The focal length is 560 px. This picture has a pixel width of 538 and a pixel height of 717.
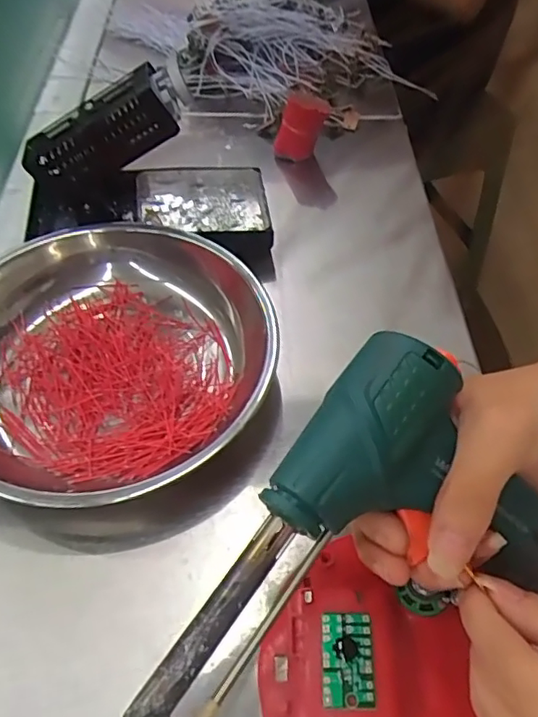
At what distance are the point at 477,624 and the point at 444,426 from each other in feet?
0.24

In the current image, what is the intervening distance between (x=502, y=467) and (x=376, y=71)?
0.48m

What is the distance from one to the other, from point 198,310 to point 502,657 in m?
0.26

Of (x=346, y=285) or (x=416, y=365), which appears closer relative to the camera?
(x=416, y=365)

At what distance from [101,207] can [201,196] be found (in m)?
0.08

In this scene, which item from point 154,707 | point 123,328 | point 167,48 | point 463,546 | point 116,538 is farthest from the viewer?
point 167,48

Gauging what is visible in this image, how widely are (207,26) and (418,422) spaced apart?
0.45 metres

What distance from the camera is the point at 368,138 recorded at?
516 millimetres

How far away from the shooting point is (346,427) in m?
0.22

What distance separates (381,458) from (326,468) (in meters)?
0.02

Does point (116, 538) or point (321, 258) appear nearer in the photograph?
point (116, 538)

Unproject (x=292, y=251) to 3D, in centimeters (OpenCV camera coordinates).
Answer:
(2.2, -10.1, 53.1)

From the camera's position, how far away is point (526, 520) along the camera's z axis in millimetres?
244

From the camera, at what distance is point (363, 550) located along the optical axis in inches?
9.31

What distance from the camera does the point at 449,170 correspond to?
1.04 m

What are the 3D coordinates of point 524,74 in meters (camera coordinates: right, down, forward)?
(0.441, -0.490, 0.951)

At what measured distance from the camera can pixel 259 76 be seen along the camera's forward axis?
0.53 meters

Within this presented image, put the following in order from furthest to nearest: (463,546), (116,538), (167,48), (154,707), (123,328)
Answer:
(167,48) → (123,328) → (116,538) → (463,546) → (154,707)

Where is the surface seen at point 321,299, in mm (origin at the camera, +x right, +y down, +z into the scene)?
(53, -59, 561)

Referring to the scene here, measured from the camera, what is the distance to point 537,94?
3.293ft

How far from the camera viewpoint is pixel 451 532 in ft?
0.70

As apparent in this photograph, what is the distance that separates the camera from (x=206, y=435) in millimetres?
321
